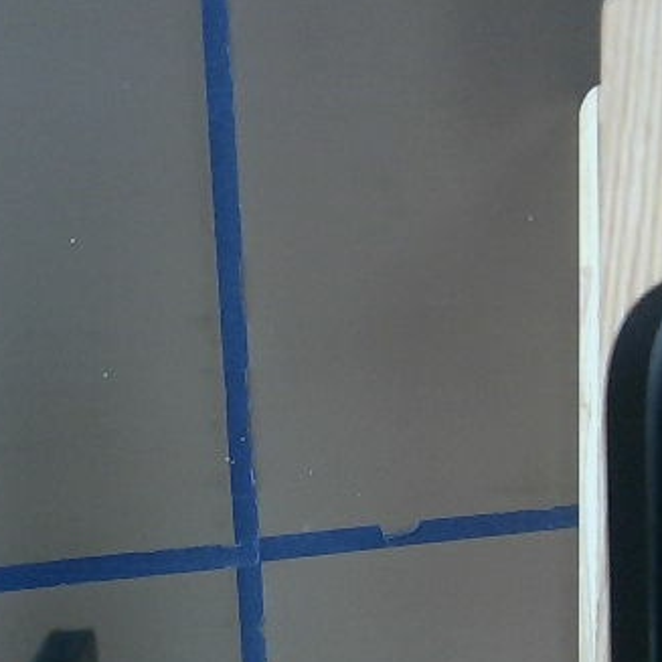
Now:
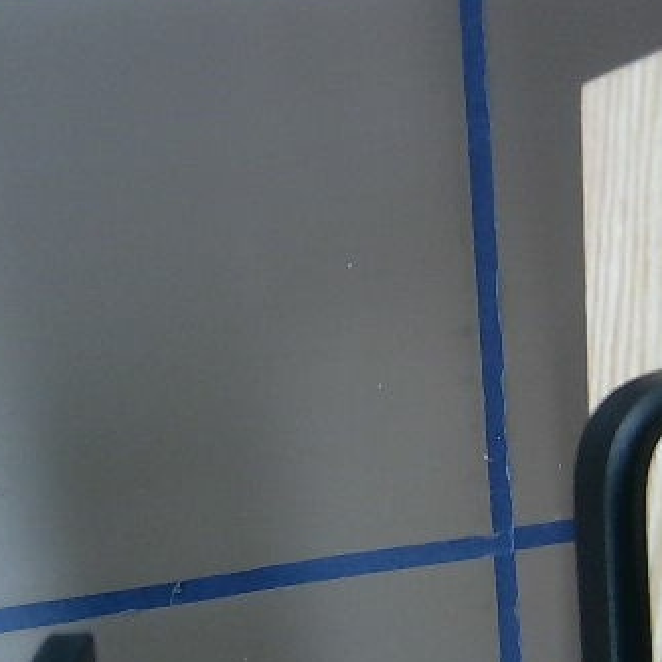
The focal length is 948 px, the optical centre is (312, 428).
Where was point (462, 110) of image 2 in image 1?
[202, 77]
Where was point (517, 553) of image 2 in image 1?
[262, 566]
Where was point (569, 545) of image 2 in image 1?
[322, 559]
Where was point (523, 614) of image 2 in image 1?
[269, 632]
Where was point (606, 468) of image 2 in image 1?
moved
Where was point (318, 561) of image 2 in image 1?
[34, 565]
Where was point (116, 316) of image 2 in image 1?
out of view
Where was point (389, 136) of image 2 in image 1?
[119, 100]
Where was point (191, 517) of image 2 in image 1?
out of view
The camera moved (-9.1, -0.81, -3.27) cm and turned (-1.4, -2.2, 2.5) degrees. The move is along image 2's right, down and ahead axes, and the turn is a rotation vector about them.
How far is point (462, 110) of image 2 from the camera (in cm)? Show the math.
Match in image 1: (202, 77)
Lens distortion: small
Without the rotation = (202, 77) rotated by (1.4, 2.2, -2.5) degrees = (222, 56)
Parallax in x = 222 - 462 = -240 px
Pixels from centre = 222 - 312 = -90 px
Depth = (focal length * move right - pixels from centre * move ahead) / parallax = (948 * (-9.1) - (-90) * (-3.27)) / (-240) = (-8626.8 - 294.3) / (-240) = -8921.1 / (-240) = 37.2 cm
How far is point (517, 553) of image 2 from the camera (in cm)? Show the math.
Match in image 1: (262, 566)
Lens distortion: small
Without the rotation = (262, 566) rotated by (1.4, 2.2, -2.5) degrees = (304, 544)
Parallax in x = 304 - 517 = -213 px
Pixels from centre = 304 - 312 = -8 px
Depth = (focal length * move right - pixels from centre * move ahead) / parallax = (948 * (-9.1) - (-8) * (-3.27)) / (-213) = (-8626.8 - 26.16) / (-213) = -8652.96 / (-213) = 40.6 cm
